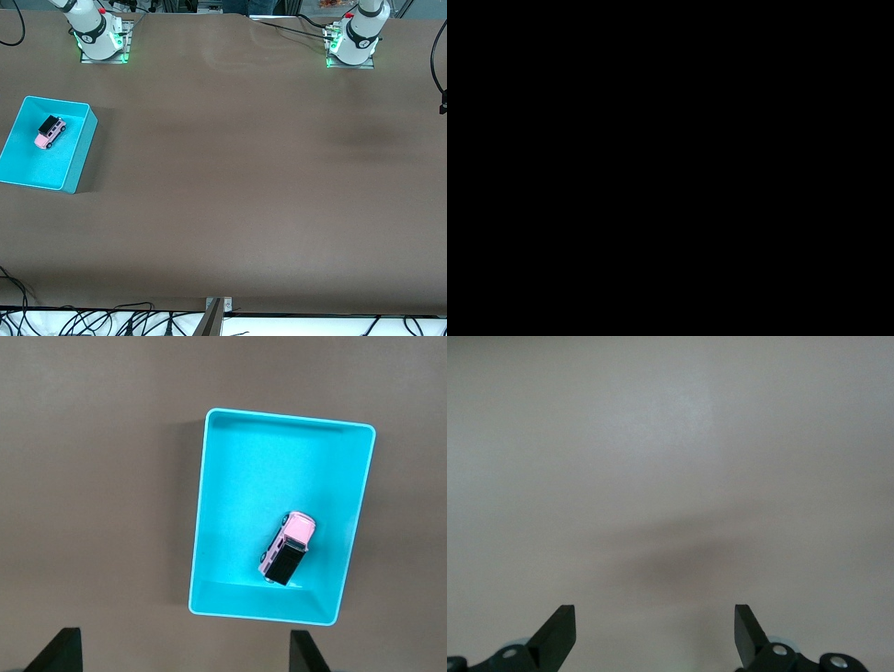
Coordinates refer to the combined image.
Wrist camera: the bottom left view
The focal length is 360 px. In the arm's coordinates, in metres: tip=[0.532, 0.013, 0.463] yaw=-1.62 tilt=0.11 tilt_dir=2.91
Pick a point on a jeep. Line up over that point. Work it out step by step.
Jeep: at (288, 548)
Going straight down, the gripper lands at: (208, 484)
Error right in the picture ~ 0.131 m
Error up in the picture ~ -0.102 m
Picture right, in the arm's axes = (cos(yaw), sin(yaw)) = (cos(-1.62), sin(-1.62)) = (-0.049, -0.999)
Picture up, in the arm's axes = (-sin(yaw), cos(yaw)) = (0.999, -0.049)
Move = error right * picture right + error up * picture up = 0.131 * (-0.049, -0.999) + (-0.102) * (0.999, -0.049) = (-0.108, -0.126) m
New position = tip + move = (0.532, 0.013) + (-0.108, -0.126) = (0.424, -0.113) m
Distance to move = sqrt((-0.108)**2 + (-0.126)**2) = 0.166 m
Lined up already (within 0.02 m)? 0.166 >= 0.02, so no
